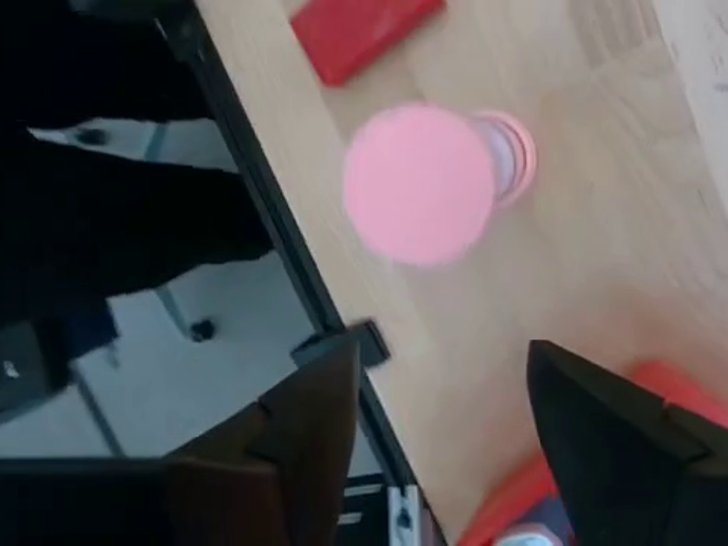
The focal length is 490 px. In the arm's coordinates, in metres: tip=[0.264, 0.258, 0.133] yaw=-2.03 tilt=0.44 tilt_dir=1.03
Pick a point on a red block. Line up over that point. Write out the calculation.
Red block: pixel (348, 29)
Going straight down, the gripper lands at: (542, 235)
Offset right in the image ≈ -0.085 m
Offset up in the image ≈ 0.085 m
Image right, in the arm's axes = (cos(yaw), sin(yaw)) = (cos(-2.03), sin(-2.03)) = (-0.443, -0.896)
Image up, in the arm's axes = (-sin(yaw), cos(yaw)) = (0.896, -0.443)
Move = offset right · image right + offset up · image up = -0.085 · (-0.443, -0.896) + 0.085 · (0.896, -0.443) = (0.114, 0.039) m
Goal = tip + move = (0.264, 0.258) + (0.114, 0.039) = (0.378, 0.297) m
Length of the move = √(0.114² + 0.039²) = 0.120 m
Already lined up (within 0.02 m)? 0.120 ≥ 0.02, so no
